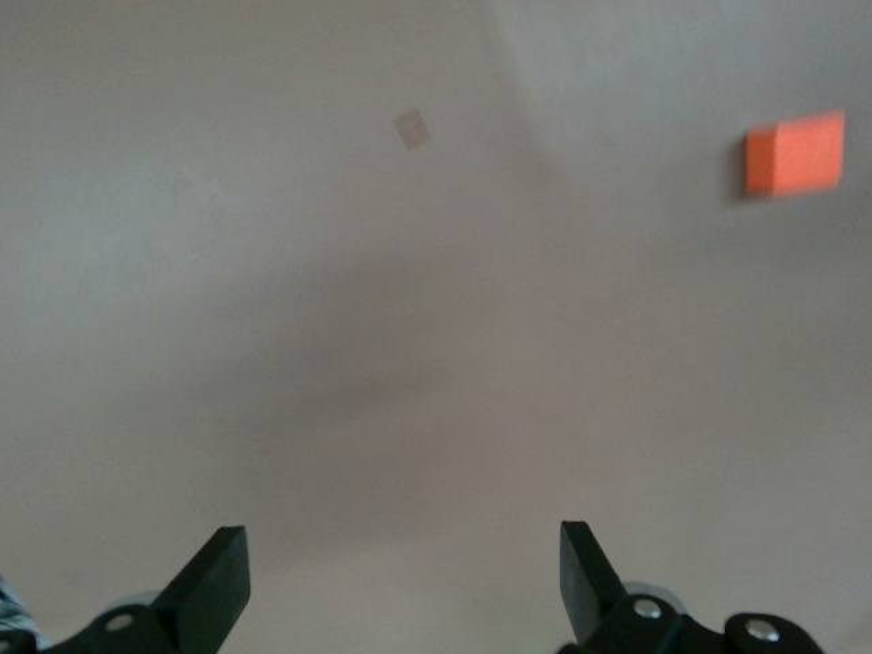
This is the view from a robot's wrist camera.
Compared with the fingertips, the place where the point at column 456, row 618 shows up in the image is lower.
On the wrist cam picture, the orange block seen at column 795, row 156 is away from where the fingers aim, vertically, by 178 mm up.
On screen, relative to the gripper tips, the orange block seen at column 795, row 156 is higher.
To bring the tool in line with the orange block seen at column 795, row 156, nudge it right.
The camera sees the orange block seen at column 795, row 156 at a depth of 406 mm.
